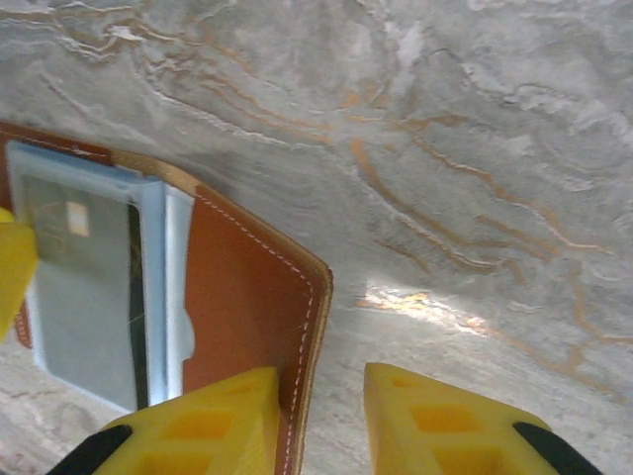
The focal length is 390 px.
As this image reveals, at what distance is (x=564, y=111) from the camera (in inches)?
3.53

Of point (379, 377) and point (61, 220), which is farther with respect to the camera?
point (61, 220)

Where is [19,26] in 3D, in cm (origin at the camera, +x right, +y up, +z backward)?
(-9.8, 7.0, -12.6)

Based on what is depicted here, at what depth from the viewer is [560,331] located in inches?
4.21

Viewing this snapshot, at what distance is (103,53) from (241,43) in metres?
0.049

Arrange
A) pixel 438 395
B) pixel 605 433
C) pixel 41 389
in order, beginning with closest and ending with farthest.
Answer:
pixel 438 395
pixel 605 433
pixel 41 389

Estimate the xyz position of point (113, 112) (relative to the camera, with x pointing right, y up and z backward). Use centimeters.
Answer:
(-6.8, 4.2, -12.7)

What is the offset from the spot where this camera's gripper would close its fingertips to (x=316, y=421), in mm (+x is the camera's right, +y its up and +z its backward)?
(-1, -34, -53)

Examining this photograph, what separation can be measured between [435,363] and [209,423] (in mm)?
77

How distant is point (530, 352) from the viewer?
0.112m

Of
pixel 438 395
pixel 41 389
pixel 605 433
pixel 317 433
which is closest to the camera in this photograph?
pixel 438 395

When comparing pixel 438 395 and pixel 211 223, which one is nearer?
pixel 438 395

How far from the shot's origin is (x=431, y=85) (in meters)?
0.096

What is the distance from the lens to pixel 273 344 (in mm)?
107

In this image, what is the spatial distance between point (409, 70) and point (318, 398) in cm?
11.3

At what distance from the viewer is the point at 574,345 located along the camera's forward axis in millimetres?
107

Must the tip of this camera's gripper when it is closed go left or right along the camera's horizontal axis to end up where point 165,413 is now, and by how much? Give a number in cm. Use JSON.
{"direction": "left", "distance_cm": 2.8}

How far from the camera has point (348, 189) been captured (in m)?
0.112

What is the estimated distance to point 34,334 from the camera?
0.509 feet

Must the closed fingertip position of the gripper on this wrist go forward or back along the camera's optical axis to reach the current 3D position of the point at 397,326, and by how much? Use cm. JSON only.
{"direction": "forward", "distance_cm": 2.9}

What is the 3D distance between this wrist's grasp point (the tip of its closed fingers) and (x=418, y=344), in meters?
0.042

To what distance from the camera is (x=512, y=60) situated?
89 millimetres

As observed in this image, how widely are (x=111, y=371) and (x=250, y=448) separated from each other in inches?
4.27

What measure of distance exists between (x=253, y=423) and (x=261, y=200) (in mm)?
71

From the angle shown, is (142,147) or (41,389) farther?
(41,389)

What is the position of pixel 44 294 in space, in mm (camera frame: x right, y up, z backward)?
(-104, -21, -145)
